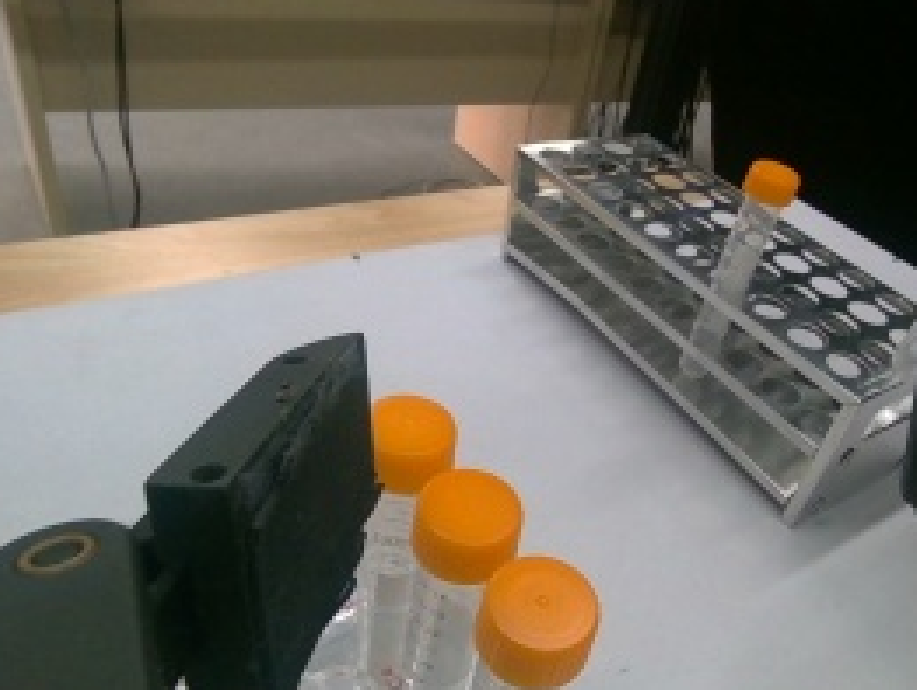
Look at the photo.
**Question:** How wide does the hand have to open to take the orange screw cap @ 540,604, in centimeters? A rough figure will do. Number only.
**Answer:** 2

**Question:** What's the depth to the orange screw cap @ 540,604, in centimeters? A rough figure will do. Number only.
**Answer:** 13

